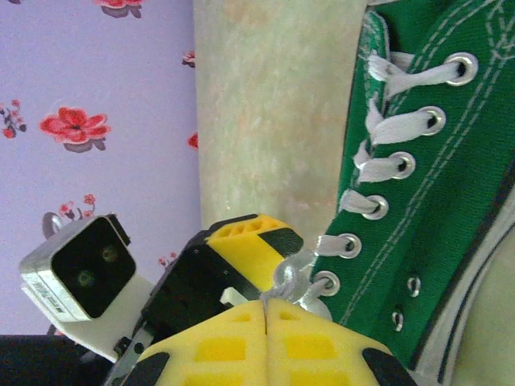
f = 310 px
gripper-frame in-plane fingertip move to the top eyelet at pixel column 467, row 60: 5.8 cm to the right and 6.9 cm up
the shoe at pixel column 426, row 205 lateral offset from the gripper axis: 5.6 cm to the right
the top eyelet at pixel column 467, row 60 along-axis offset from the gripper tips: 2.8 cm
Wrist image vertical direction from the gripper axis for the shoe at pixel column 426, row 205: up
